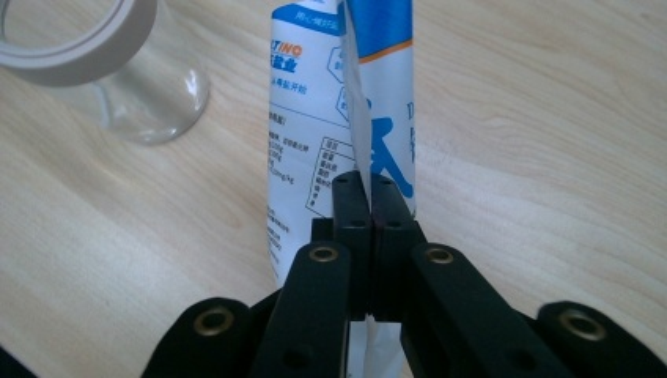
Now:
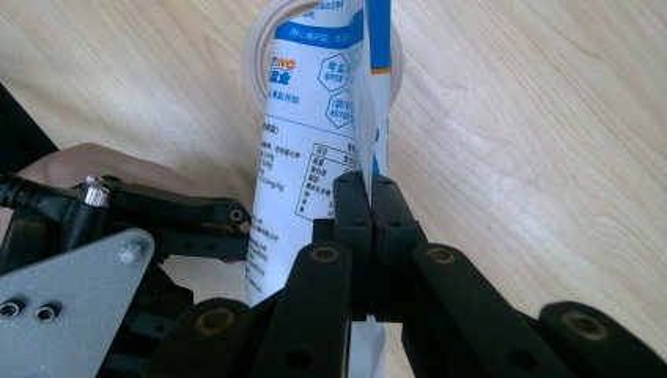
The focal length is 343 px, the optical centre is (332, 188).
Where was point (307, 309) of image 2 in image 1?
on the gripper
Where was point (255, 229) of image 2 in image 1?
moved
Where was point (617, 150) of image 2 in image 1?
[478, 50]
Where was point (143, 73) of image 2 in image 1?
out of view
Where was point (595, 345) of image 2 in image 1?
on the gripper
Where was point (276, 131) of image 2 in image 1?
moved
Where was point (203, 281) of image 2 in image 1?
[40, 332]
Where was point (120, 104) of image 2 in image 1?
out of view
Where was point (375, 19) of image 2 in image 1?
moved
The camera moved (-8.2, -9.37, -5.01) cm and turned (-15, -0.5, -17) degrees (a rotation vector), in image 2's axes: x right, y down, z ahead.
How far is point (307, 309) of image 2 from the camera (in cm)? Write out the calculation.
Match in image 1: it moves with the camera, so can't triangulate
Depth ≈ 5.8 cm
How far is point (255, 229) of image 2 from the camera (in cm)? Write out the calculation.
Match in image 1: it moved, so can't triangulate
Depth ≈ 15.3 cm
